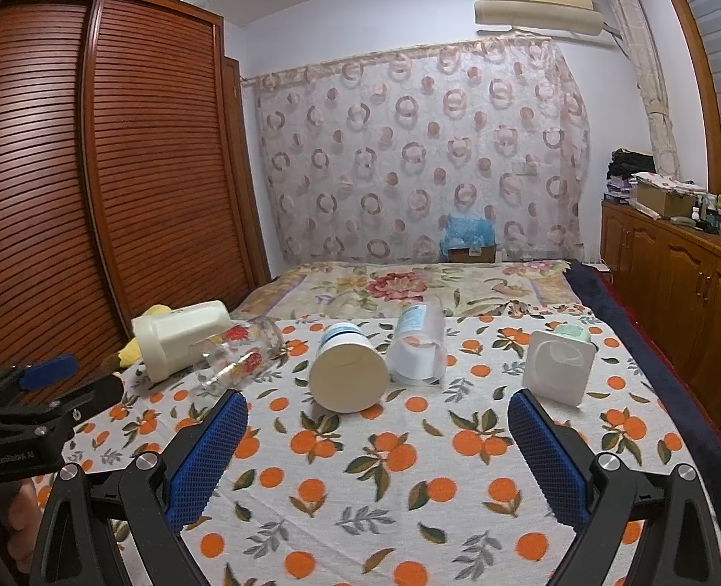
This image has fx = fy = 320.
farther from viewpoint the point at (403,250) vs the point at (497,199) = The point at (403,250).
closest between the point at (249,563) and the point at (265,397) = The point at (249,563).
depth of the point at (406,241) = 2.199m.
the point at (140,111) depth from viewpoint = 0.786m.
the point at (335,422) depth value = 0.274m.
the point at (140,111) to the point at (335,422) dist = 1.173m.
